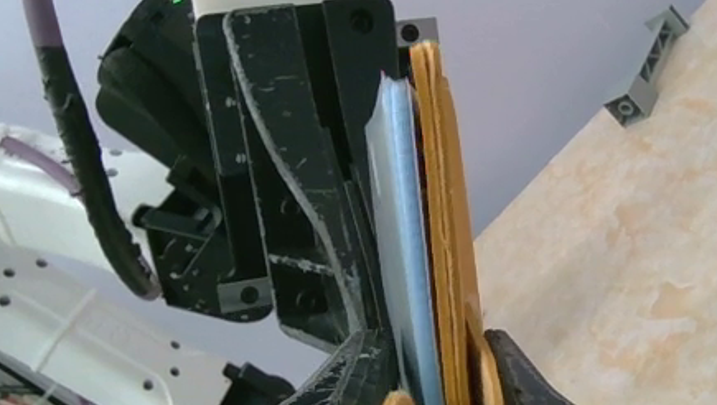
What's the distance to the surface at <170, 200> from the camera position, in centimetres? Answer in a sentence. I'd estimate 36.2 cm.
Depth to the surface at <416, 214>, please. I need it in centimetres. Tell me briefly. 10.5 cm or so.
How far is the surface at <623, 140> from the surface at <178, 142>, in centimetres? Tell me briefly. Close to 44.1 cm.
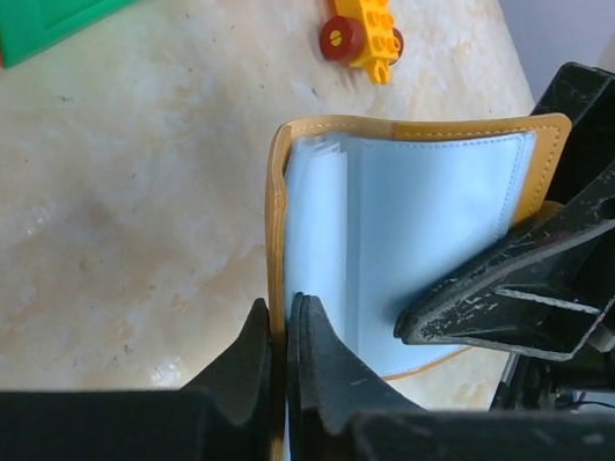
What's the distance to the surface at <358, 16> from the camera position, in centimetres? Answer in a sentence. I'd estimate 32.1 cm.
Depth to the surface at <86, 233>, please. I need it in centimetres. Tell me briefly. 19.9 cm or so.
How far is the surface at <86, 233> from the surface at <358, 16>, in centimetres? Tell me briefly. Close to 22.0 cm.
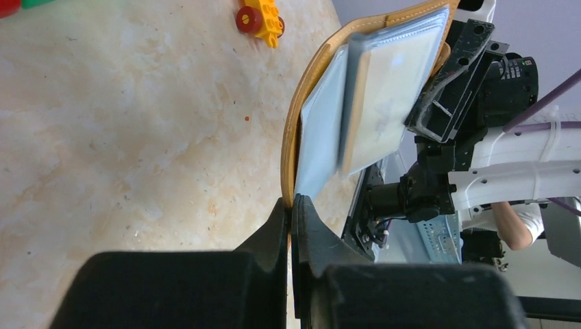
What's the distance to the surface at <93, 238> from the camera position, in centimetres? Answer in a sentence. I'd estimate 17.6 cm.
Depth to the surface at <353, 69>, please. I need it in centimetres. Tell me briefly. 13.8 cm or so.
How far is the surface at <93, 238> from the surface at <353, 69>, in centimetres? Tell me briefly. Close to 17.7 cm.
